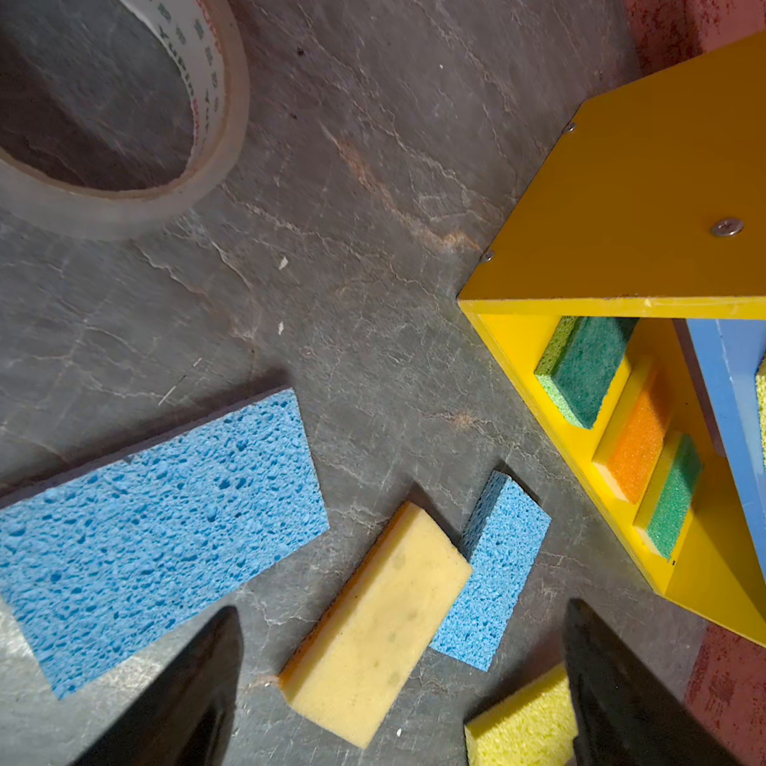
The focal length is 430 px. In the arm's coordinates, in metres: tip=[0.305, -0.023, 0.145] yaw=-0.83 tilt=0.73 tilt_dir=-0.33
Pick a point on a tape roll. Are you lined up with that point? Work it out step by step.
Tape roll: pixel (73, 113)
Where the gripper would land if it went straight down: (225, 471)
Error right in the picture ≈ -0.042 m
Error up in the picture ≈ 0.132 m
Picture right, in the arm's axes = (cos(yaw), sin(yaw)) = (cos(-0.83), sin(-0.83)) = (0.675, -0.738)
Picture up, in the arm's axes = (-sin(yaw), cos(yaw)) = (0.738, 0.675)
Move = error right × picture right + error up × picture up = -0.042 × (0.675, -0.738) + 0.132 × (0.738, 0.675) = (0.069, 0.120) m
Goal = tip + move = (0.305, -0.023) + (0.069, 0.120) = (0.374, 0.097) m
Length of the move = √(0.069² + 0.120²) = 0.138 m
Lined up (within 0.02 m)? 0.138 ≥ 0.02, so no
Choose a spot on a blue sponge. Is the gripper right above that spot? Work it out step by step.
Blue sponge: pixel (147, 531)
Where the gripper would land if it went straight down: (225, 471)
Error right in the picture ≈ -0.030 m
Error up in the picture ≈ -0.017 m
Picture right, in the arm's axes = (cos(yaw), sin(yaw)) = (cos(-0.83), sin(-0.83)) = (0.675, -0.738)
Picture up, in the arm's axes = (-sin(yaw), cos(yaw)) = (0.738, 0.675)
Move = error right × picture right + error up × picture up = -0.030 × (0.675, -0.738) + (-0.017) × (0.738, 0.675) = (-0.033, 0.011) m
Goal = tip + move = (0.305, -0.023) + (-0.033, 0.011) = (0.272, -0.012) m
Length of the move = √((-0.033)² + 0.011²) = 0.035 m
Lined up (within 0.02 m)? 0.035 ≥ 0.02, so no
